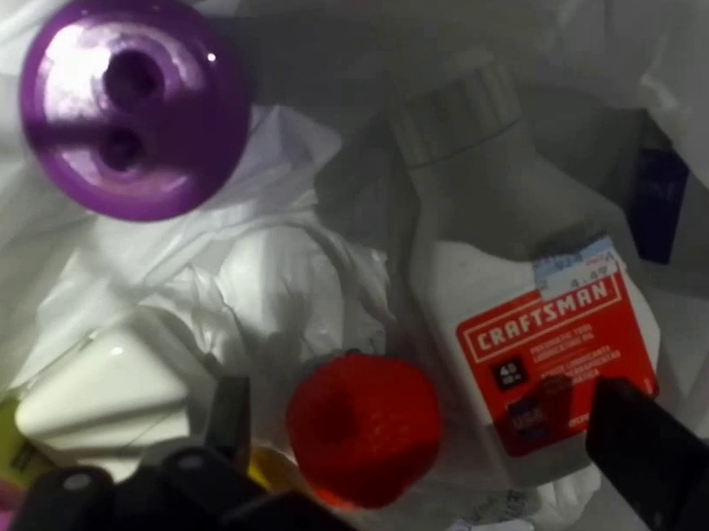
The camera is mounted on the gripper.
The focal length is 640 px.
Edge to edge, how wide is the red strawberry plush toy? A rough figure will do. 4 cm
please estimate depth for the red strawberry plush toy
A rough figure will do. 17 cm
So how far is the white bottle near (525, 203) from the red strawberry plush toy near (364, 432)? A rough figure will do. 7 cm
